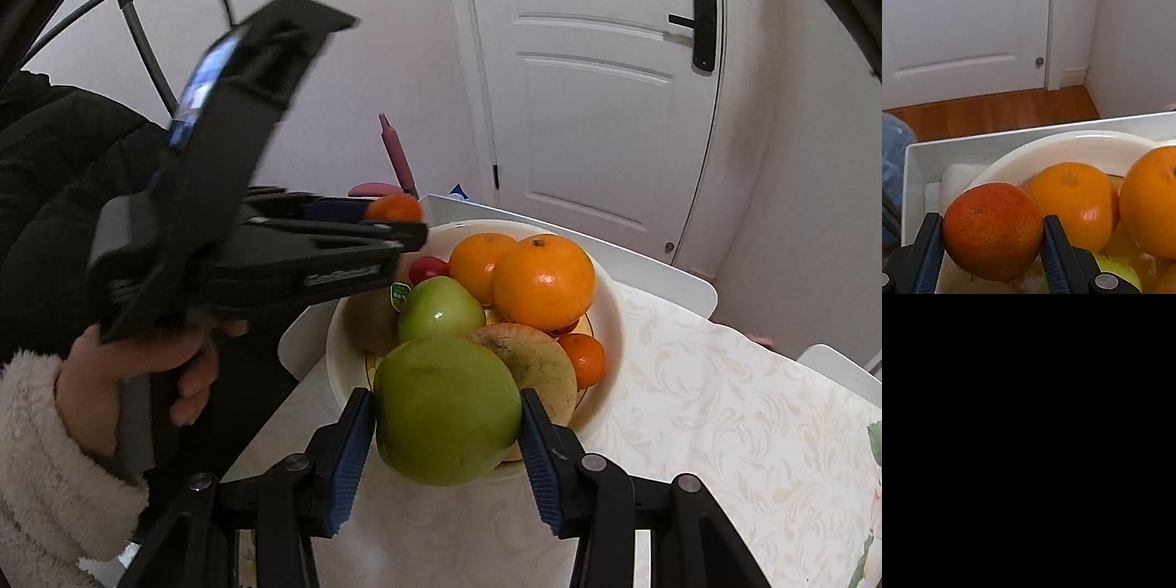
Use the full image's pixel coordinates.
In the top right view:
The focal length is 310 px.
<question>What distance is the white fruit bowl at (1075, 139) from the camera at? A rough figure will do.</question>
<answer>Approx. 20cm.</answer>
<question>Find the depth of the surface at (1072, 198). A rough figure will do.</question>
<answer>Approx. 16cm.</answer>
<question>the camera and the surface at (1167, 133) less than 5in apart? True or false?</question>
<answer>False.</answer>
